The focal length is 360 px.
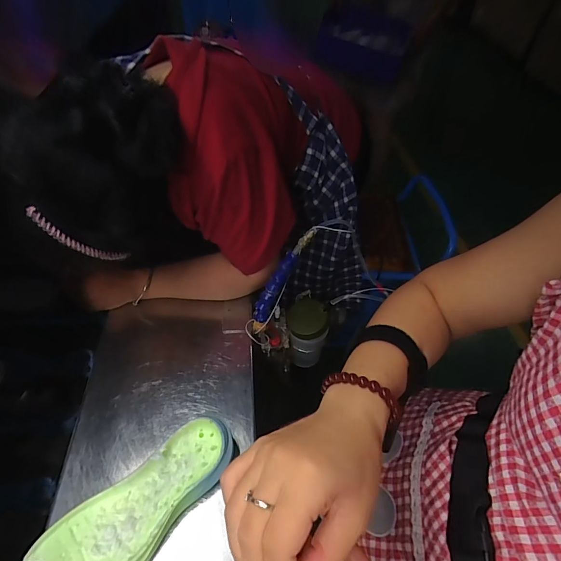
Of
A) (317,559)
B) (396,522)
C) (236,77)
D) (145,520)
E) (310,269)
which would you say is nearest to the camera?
(317,559)

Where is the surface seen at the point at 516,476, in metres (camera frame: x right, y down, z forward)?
(0.174, 0.145, 0.263)

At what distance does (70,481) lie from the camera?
0.430m

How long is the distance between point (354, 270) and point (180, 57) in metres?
0.673

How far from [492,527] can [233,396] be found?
0.333 meters

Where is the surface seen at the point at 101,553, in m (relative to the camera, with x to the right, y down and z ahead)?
(-0.185, 0.282, 0.368)

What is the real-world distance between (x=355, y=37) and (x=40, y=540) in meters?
1.548

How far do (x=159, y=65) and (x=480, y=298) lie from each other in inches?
17.25

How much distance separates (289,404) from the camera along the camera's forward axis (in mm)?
725

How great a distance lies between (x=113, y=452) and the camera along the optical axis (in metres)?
0.457

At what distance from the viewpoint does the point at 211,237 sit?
0.521 meters

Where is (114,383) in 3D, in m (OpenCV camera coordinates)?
(-0.241, 0.150, 0.518)

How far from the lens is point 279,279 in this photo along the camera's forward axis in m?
0.532

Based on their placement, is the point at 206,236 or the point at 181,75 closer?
the point at 181,75

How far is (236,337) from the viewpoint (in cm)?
58.0

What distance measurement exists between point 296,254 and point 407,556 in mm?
362

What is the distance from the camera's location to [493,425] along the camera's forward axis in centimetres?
30.9

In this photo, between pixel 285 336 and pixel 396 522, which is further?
pixel 285 336

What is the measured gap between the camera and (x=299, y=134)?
619 mm

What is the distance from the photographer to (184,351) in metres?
0.562

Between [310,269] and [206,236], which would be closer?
[206,236]

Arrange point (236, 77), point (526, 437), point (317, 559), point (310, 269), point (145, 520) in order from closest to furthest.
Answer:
point (317, 559) < point (526, 437) < point (145, 520) < point (236, 77) < point (310, 269)

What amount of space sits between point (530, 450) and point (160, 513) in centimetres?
36.9
